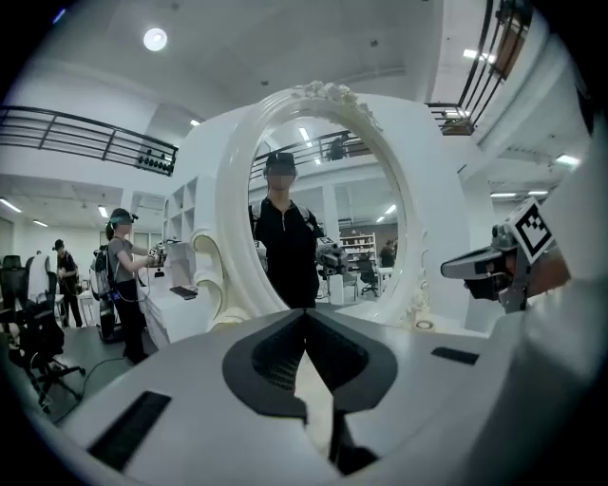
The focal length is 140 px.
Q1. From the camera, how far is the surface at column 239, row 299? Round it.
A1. 19cm

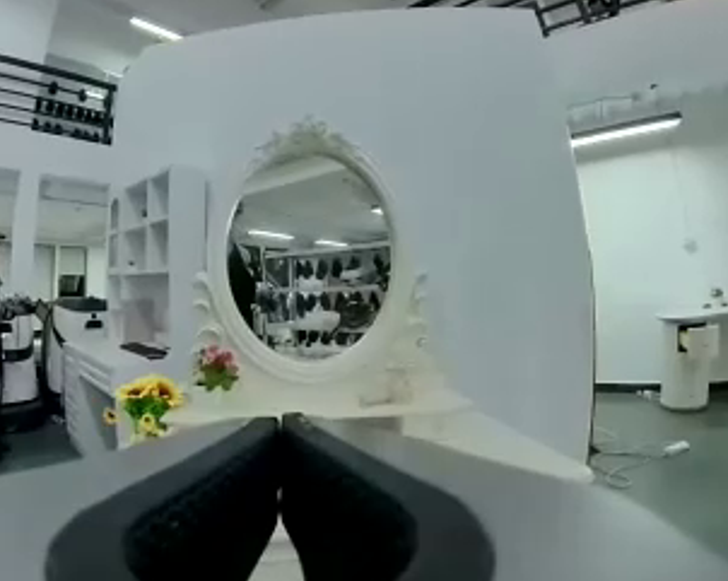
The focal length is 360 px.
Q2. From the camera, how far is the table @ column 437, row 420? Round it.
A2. 89cm

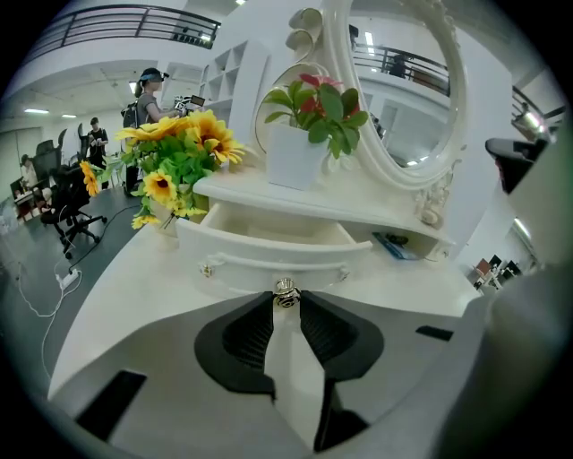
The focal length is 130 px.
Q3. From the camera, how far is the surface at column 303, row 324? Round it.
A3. 9cm

